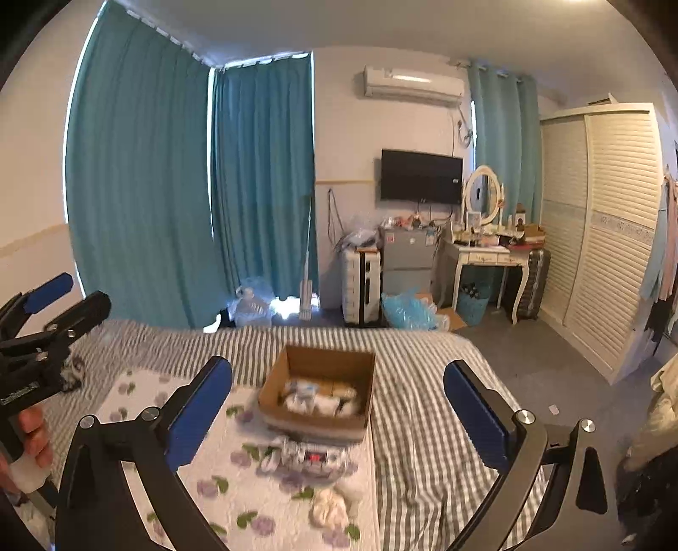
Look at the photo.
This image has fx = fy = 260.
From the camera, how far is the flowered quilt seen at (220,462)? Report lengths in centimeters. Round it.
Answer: Approximately 41 centimeters.
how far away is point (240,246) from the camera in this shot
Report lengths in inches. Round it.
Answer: Around 91 inches.
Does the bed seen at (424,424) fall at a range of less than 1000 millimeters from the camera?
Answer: Yes
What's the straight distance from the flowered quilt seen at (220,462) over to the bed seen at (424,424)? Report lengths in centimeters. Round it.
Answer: It's about 45 centimeters.
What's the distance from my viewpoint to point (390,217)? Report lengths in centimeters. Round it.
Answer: Point (390,217) sits about 214 centimeters away.
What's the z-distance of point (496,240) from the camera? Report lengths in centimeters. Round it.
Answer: That's 191 centimeters.
